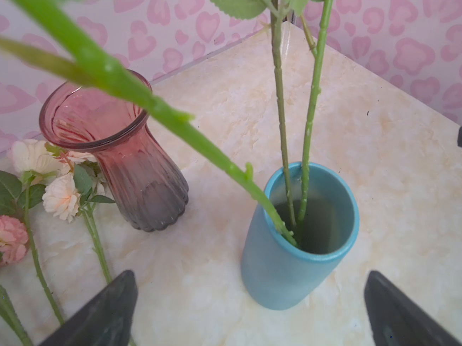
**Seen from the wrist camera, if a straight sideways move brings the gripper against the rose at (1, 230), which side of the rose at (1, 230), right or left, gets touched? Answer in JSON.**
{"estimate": "right"}

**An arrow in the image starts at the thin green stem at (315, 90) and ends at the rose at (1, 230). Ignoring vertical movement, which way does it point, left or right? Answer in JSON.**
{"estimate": "left"}

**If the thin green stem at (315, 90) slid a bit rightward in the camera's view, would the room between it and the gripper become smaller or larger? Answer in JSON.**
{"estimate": "larger"}

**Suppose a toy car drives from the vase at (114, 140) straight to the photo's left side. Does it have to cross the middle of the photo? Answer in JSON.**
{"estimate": "no"}

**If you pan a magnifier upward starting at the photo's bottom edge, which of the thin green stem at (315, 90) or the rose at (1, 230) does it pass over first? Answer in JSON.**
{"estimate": "the rose"}

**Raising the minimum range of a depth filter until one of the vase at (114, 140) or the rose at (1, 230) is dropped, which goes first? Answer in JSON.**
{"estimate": "the vase"}

